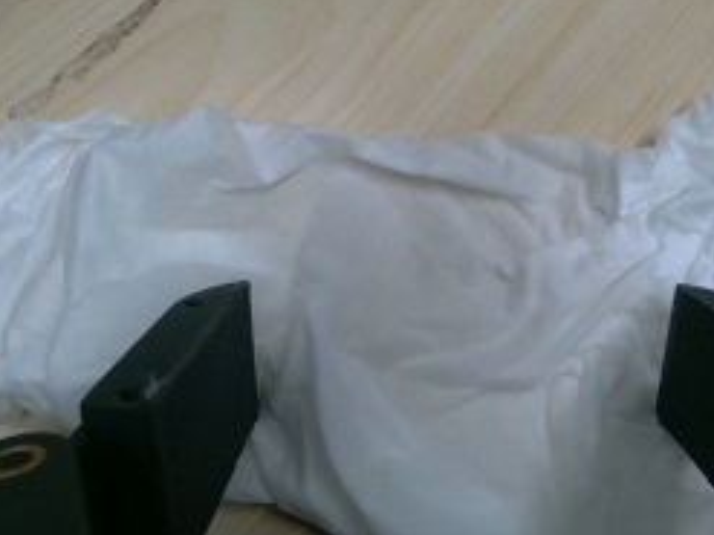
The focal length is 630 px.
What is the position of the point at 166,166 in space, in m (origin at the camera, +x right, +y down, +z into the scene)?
(-0.031, -0.017, 0.108)

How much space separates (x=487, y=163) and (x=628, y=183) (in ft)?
0.086

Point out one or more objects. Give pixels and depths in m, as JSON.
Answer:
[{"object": "crumpled white tissue", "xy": [443, 270], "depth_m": 0.111}]

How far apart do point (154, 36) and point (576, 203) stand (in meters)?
0.093

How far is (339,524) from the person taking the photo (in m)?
0.095

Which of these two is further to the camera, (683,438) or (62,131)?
(62,131)

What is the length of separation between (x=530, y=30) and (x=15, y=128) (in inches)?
3.96

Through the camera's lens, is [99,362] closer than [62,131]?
Yes

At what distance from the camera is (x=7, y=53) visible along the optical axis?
13.6 centimetres

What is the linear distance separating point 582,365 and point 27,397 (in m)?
0.084

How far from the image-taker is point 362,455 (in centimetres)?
9.7

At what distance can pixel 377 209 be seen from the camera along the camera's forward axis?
0.381ft

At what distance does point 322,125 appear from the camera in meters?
0.125

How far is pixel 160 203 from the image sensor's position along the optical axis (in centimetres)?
10.4

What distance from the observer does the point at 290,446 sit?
0.098 meters

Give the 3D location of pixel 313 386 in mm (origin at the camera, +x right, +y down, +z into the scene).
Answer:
(-6, 18, 95)

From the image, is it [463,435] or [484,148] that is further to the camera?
[484,148]

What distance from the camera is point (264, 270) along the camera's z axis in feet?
0.354
